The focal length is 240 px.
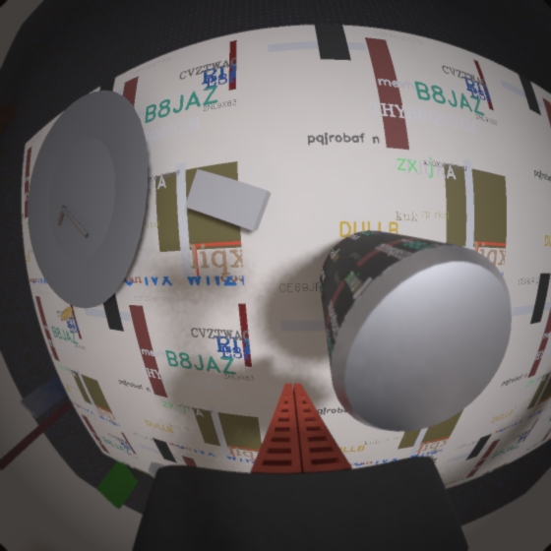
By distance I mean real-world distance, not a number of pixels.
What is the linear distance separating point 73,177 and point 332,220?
0.27 meters

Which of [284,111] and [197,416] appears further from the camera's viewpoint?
[197,416]

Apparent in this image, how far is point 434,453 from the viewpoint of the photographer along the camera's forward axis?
0.654 ft

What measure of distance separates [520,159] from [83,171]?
432 millimetres

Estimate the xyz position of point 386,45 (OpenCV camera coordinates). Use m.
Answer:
(0.093, -0.193, 0.118)

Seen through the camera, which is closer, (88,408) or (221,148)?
(221,148)

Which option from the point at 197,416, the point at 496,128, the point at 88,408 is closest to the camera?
the point at 496,128

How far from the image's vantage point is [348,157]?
15.0cm

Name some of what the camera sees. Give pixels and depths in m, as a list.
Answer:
- block [227, 200]: 0.152 m
- plug [66, 314]: 0.213 m
- can [411, 328]: 0.060 m
- plate [94, 192]: 0.178 m

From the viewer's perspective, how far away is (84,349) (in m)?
0.23

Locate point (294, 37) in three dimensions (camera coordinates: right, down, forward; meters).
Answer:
(0.016, -0.198, 0.128)

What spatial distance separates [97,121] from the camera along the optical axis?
156mm

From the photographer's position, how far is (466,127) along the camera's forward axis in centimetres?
12.5

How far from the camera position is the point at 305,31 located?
0.12 metres

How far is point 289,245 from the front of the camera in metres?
0.17

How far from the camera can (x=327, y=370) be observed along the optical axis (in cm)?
18.8

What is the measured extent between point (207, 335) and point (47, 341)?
325 mm

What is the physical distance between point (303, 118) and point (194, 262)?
13.8 cm
